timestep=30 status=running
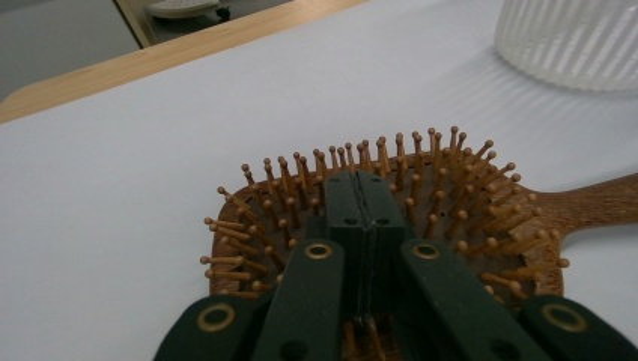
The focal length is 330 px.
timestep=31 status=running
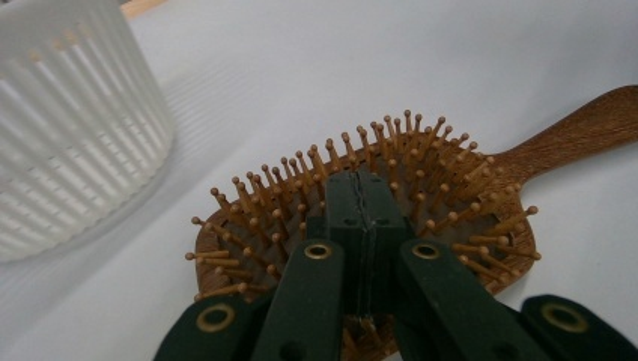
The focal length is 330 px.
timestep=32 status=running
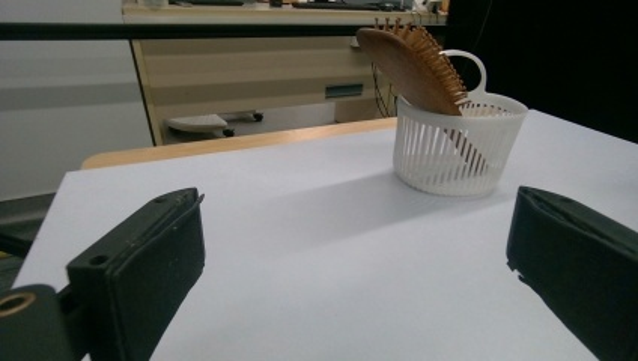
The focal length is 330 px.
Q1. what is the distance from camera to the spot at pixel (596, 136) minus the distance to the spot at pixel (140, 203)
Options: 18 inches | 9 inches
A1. 9 inches

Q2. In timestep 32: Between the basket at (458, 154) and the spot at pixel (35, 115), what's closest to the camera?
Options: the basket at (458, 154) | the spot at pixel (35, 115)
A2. the basket at (458, 154)

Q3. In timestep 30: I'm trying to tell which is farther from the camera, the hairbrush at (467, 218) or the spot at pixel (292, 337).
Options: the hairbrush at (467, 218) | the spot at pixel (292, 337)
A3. the hairbrush at (467, 218)

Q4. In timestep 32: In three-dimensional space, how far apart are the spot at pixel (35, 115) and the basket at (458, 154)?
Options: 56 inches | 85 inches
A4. 56 inches

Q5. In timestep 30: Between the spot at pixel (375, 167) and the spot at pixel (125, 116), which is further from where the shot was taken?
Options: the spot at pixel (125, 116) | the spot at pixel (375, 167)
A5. the spot at pixel (125, 116)

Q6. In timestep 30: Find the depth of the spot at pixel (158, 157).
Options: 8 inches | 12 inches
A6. 8 inches

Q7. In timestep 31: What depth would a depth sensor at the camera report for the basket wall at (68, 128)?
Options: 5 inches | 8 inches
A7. 5 inches

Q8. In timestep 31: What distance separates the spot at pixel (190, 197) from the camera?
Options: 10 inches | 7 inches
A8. 7 inches

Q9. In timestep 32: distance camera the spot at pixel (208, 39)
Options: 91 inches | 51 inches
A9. 51 inches

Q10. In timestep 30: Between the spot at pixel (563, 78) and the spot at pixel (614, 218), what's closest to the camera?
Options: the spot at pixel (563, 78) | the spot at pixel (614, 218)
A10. the spot at pixel (614, 218)

